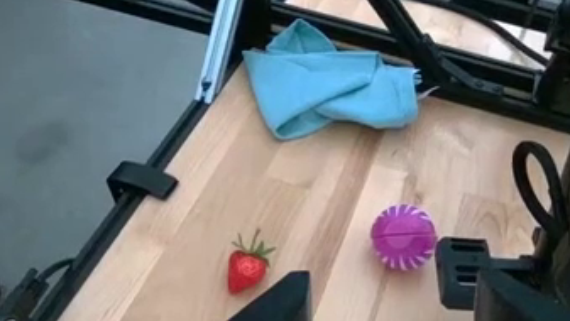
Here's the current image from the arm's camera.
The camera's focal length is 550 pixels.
- Find the distance between the point at column 95, row 120 and the camera.
- approximately 1707 millimeters
- Estimate the distance between the camera and the point at column 430, row 272.
- approximately 460 millimeters
- What's the depth to the point at column 185, row 193?
- approximately 519 millimeters
- The point at column 166, row 2 vs the point at column 239, row 130: how much deeper into the scene is the first?
- approximately 121 millimeters
- depth of the point at column 469, row 320
- approximately 429 millimeters
- What's the depth of the point at column 545, row 97 in this frame?
- approximately 575 millimeters
- How far are the point at column 95, row 120 and the point at column 239, row 130 from each other?
- approximately 1246 millimeters
- How far is it from the point at column 185, row 193 over to the point at column 469, row 320?
- approximately 278 millimeters
